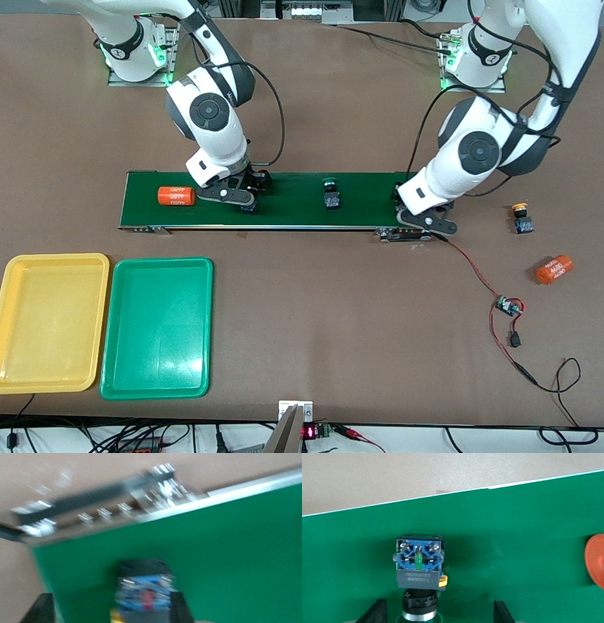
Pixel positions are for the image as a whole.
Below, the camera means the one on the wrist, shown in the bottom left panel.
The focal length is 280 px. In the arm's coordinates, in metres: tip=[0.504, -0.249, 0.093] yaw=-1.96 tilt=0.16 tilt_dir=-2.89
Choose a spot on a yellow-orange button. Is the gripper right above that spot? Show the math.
Yellow-orange button: pixel (118, 619)
Where the gripper would land: (110, 575)
Error right in the image ≈ 0.004 m
Error up in the image ≈ -0.020 m
Image right, in the arm's axes = (cos(yaw), sin(yaw)) = (cos(-1.96), sin(-1.96)) = (-0.379, -0.925)
Image up, in the arm's axes = (-sin(yaw), cos(yaw)) = (0.925, -0.379)
Move = error right · image right + error up · image up = 0.004 · (-0.379, -0.925) + (-0.020) · (0.925, -0.379) = (-0.020, 0.004) m
Target = tip + move = (0.504, -0.249) + (-0.020, 0.004) = (0.484, -0.245) m
Distance to move = √((-0.020)² + 0.004²) = 0.02040 m
Lined up (within 0.02 m)? 0.02040 ≥ 0.02, so no
